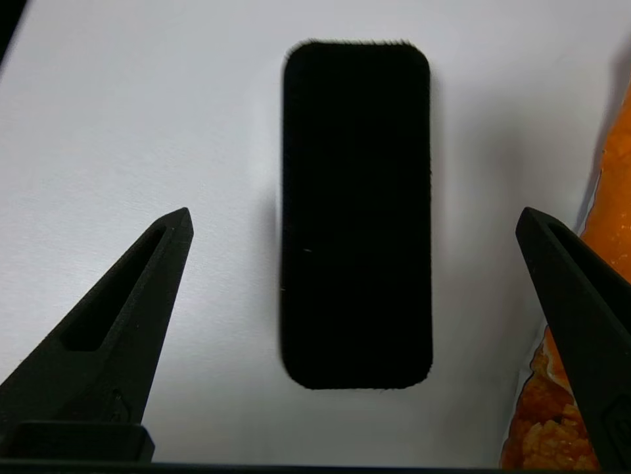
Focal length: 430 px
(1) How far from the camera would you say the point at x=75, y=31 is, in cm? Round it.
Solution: 18
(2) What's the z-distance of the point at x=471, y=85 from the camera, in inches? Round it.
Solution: 8
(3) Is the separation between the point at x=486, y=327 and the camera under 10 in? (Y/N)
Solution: Y.
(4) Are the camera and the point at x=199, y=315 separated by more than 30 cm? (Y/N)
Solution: N.
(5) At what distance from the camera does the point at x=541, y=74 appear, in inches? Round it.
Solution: 8
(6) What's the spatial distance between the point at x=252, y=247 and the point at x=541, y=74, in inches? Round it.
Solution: 6
